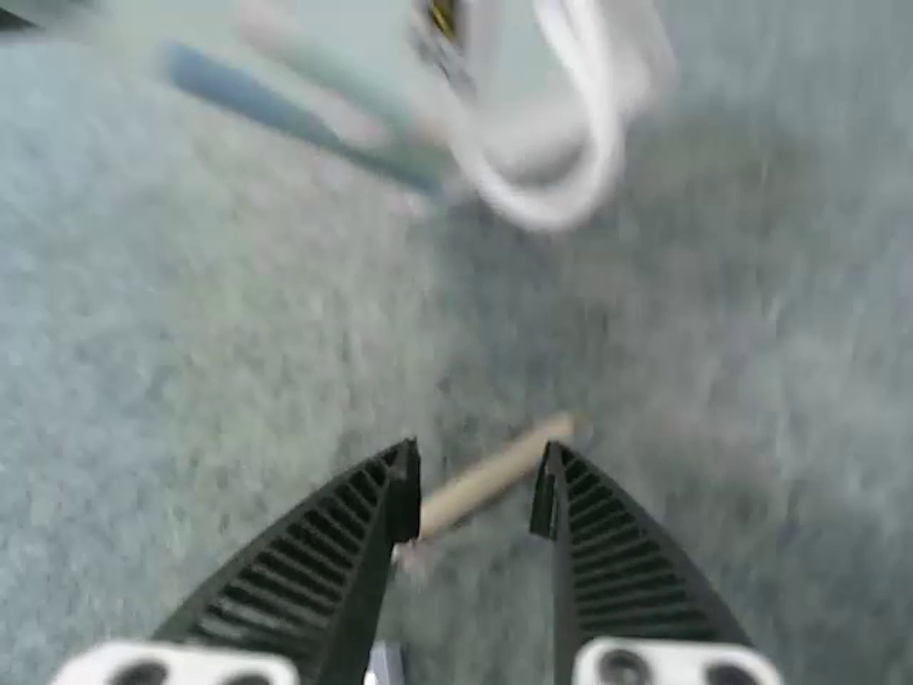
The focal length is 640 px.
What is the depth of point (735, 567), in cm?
19.7
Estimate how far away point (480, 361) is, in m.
0.248
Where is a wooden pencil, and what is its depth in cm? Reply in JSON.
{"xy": [502, 468], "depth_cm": 22.7}
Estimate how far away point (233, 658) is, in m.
0.073
